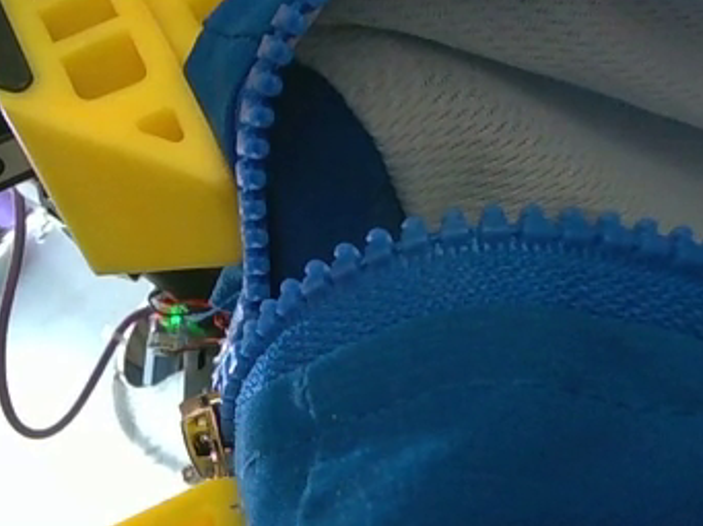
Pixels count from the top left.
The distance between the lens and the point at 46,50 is 0.11 meters.
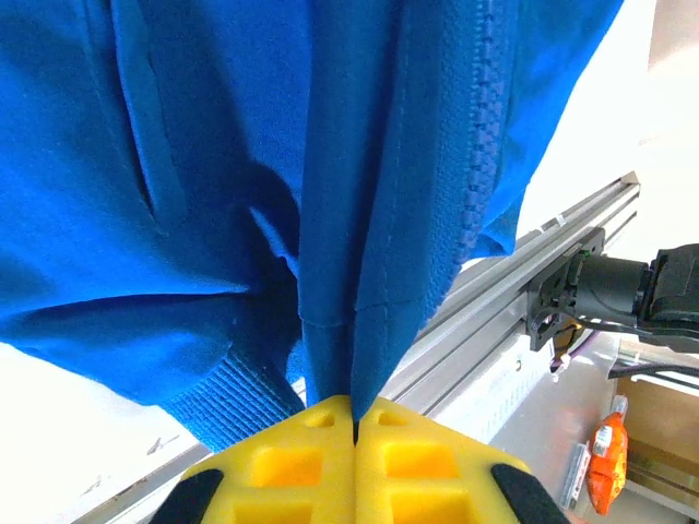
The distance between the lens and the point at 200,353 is 0.11 meters.
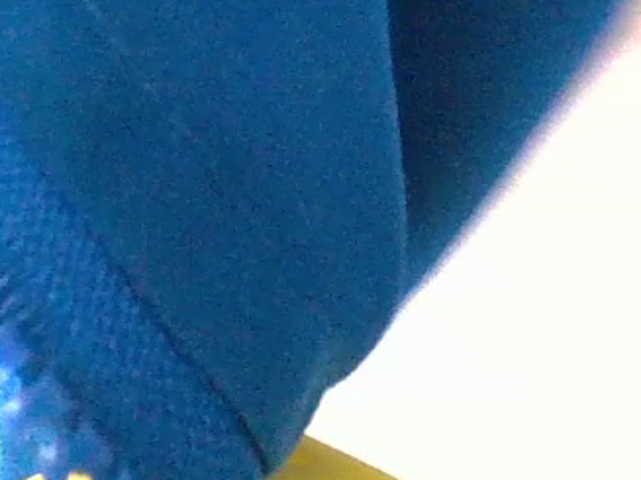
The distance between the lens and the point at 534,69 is 0.13 meters.
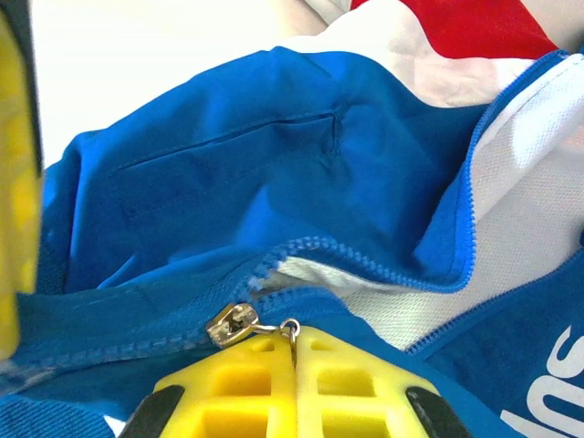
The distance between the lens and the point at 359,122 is 0.18 meters.
